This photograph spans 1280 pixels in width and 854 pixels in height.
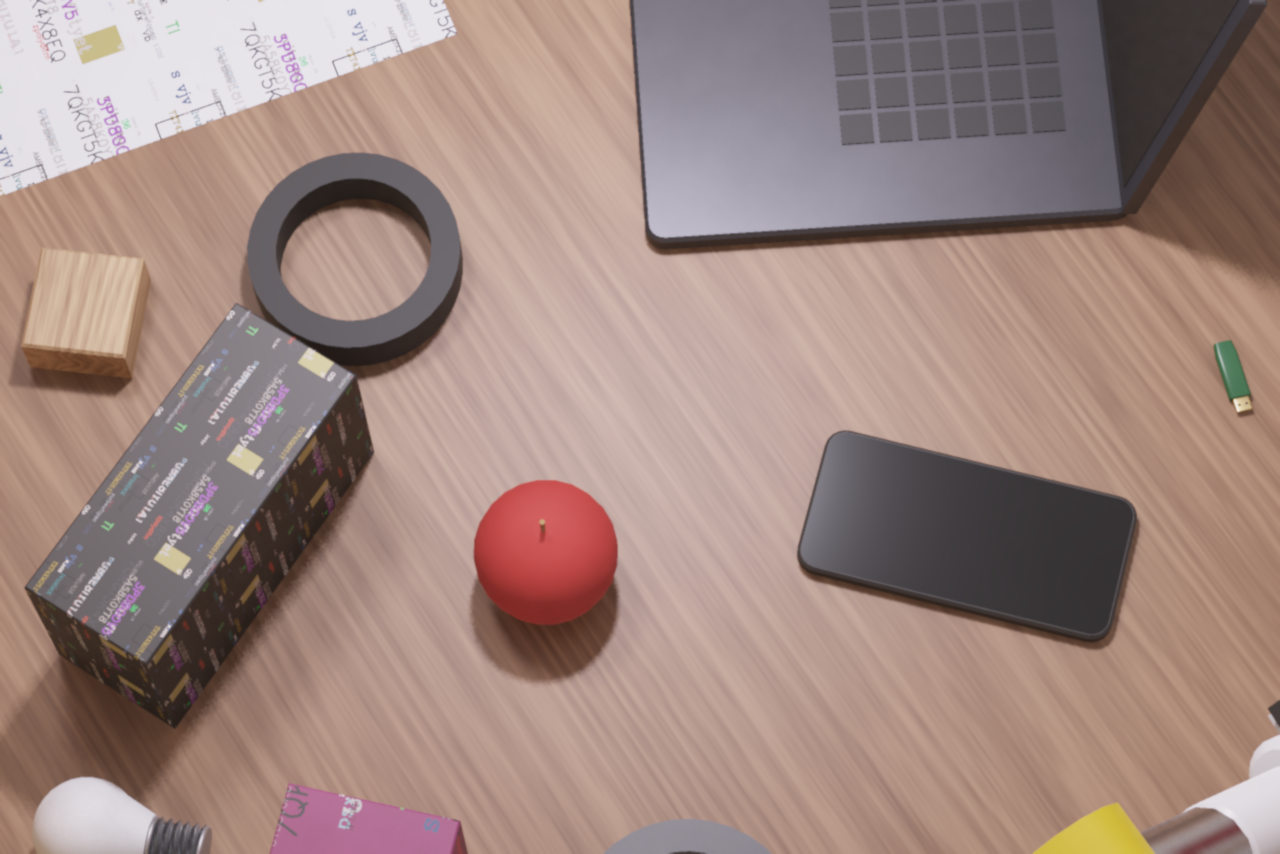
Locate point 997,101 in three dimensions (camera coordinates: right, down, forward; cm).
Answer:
(17.8, -16.2, 188.8)

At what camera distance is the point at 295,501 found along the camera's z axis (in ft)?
5.791

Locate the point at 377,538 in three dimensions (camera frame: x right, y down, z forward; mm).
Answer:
(-126, 54, 1822)

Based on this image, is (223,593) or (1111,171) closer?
(223,593)

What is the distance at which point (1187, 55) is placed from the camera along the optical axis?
5.760ft

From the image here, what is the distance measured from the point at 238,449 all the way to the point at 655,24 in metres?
0.335

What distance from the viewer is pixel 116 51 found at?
6.298 feet

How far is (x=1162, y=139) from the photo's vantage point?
1.797 metres

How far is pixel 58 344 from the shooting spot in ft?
6.005

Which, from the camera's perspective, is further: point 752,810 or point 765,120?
point 765,120

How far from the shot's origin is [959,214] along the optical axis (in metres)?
1.866

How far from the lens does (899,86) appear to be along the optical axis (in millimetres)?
1890

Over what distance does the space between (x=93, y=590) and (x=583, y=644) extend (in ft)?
0.786

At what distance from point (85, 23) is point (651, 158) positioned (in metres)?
0.299

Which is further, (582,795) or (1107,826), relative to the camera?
(582,795)

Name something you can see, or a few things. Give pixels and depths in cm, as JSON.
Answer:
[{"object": "box", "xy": [203, 515], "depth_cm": 172.1}]

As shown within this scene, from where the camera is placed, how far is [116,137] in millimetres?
1902

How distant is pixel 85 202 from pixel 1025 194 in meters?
0.466
